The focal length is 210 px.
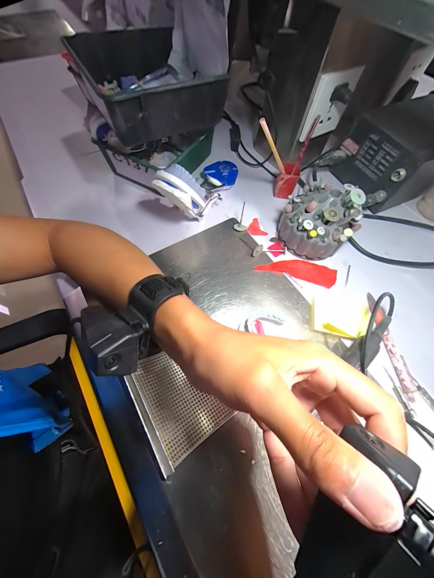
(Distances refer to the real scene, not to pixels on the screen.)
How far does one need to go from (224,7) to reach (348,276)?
0.363 meters

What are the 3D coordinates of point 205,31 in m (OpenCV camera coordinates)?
(-0.014, -0.336, 0.279)

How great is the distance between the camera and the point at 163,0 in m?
0.330

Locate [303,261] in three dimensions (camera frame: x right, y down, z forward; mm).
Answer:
(138, -43, 341)

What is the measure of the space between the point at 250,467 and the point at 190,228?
33.4 cm

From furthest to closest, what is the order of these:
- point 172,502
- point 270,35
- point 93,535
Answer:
1. point 93,535
2. point 270,35
3. point 172,502

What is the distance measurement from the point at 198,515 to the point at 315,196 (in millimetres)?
393

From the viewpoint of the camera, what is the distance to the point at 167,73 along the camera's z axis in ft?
1.102

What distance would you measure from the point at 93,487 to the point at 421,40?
0.905 meters

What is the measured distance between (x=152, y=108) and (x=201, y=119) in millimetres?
77

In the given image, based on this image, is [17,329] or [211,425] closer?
[211,425]

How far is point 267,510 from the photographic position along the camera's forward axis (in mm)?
211

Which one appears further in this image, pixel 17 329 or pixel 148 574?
pixel 17 329

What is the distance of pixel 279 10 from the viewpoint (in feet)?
0.826

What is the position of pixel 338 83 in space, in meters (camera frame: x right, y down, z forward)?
(0.181, -0.306, 0.319)

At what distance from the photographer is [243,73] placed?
0.571 m

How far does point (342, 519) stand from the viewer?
0.315 ft

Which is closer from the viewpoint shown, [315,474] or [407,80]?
[315,474]

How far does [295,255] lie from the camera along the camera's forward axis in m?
0.345

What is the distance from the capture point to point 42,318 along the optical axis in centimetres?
45.6

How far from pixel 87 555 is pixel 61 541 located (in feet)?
0.145

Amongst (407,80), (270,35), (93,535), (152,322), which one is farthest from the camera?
(407,80)

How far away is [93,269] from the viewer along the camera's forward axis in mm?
215
